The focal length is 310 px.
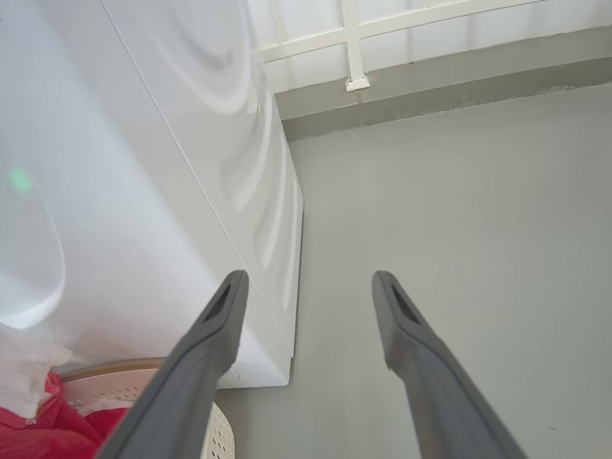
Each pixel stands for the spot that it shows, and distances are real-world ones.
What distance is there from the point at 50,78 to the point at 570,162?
0.837 meters

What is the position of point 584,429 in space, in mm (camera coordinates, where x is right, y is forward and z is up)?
(296, 311, -211)

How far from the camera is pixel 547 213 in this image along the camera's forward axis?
0.567 meters

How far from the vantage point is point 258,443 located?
393 mm

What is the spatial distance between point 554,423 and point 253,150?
0.475 meters

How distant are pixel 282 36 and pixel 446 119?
1.877 ft

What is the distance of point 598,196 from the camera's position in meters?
0.567

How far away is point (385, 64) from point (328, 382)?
1114mm

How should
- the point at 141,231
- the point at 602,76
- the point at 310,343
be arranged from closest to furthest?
the point at 141,231 → the point at 310,343 → the point at 602,76

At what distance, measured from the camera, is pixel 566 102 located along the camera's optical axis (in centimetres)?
83.3

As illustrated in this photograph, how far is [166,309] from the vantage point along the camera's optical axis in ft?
0.979

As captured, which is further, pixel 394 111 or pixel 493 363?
pixel 394 111

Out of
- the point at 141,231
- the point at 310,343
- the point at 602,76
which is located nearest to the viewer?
the point at 141,231

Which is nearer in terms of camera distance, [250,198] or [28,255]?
[28,255]

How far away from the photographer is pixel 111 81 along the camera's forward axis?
183mm

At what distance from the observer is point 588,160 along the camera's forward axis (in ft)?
2.122

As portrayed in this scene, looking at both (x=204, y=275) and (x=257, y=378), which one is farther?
(x=257, y=378)

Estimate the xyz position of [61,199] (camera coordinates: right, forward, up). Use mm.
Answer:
(-167, 214, 21)

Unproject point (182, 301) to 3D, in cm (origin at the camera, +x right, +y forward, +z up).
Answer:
(-11.5, 28.9, -6.7)

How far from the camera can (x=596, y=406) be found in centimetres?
32.5

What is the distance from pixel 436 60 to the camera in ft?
3.672

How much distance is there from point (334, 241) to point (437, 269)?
20.9 centimetres

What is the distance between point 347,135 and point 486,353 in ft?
2.564
